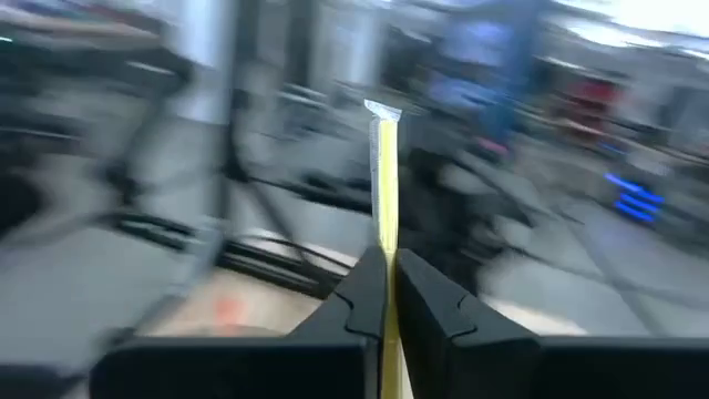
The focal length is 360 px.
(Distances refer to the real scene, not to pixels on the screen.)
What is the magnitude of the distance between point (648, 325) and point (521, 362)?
9.450 feet

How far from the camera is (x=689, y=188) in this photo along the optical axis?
3508 millimetres

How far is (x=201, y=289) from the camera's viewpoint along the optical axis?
2.115 feet

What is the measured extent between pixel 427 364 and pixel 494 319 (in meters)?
0.018

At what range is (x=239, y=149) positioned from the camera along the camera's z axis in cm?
62.3

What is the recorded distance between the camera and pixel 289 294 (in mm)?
682

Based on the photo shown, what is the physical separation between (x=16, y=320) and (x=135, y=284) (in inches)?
6.12

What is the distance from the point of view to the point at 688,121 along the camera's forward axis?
3.531m

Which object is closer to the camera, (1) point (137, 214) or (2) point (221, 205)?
(2) point (221, 205)

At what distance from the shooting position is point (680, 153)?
358.3 cm

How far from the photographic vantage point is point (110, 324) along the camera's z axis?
0.546 meters

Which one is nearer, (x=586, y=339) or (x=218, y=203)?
(x=586, y=339)

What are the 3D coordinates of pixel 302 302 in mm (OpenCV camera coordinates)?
(-102, 188, 667)

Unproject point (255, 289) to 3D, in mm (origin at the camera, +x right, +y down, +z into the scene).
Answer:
(-193, 167, 673)

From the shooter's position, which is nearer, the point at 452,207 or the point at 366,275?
the point at 366,275

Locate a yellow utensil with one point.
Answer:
[383,176]

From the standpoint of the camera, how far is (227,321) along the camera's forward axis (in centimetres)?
59.0

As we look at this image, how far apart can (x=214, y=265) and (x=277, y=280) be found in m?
0.130
